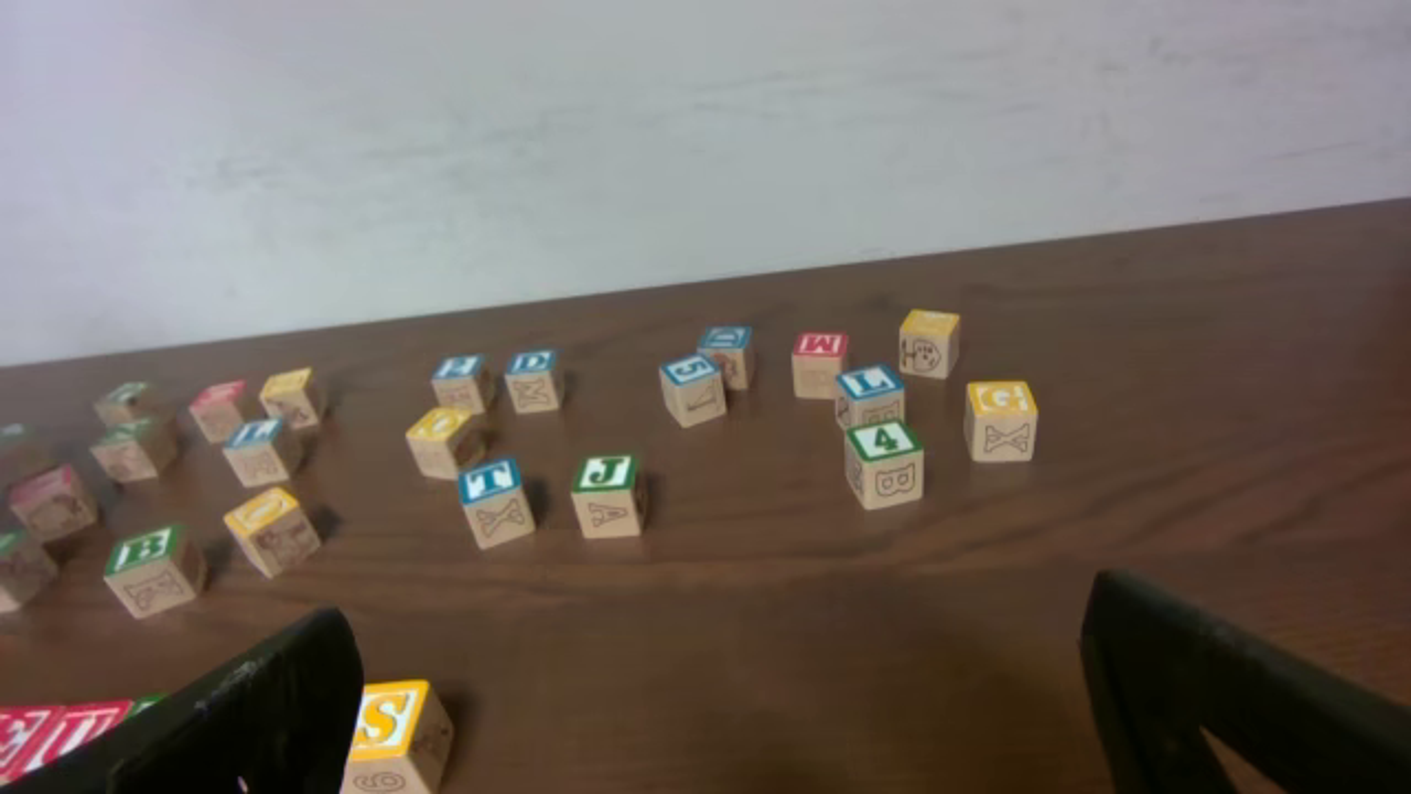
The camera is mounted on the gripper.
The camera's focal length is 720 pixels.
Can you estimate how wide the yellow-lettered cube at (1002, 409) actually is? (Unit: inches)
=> Around 1.3 in across.
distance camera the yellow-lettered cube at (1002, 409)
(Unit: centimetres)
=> Its depth is about 35.6 cm.
